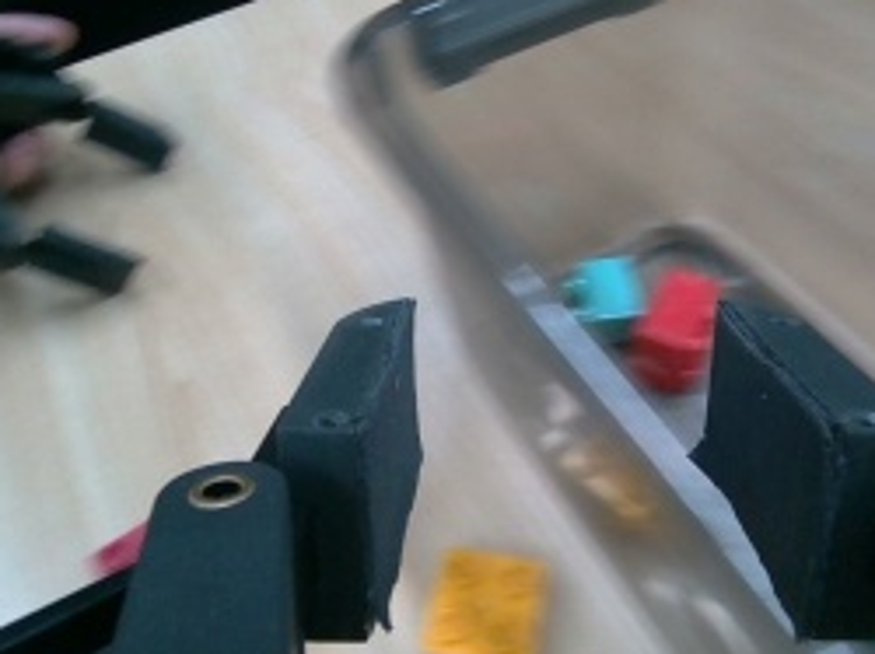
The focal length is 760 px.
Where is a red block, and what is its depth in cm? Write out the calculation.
Pixel: (677, 327)
Edge pixels: (662, 391), (686, 271)
Span in the image = √((686 - 662)² + (391 - 271)²) = 122 px
Actual span ≈ 4.3 cm
Distance = focal length · actual span / span in the image = 760 · 4.3 / 122 = 26.8 cm
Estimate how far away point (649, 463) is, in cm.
12.6
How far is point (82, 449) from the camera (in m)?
0.284
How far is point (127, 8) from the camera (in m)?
0.898
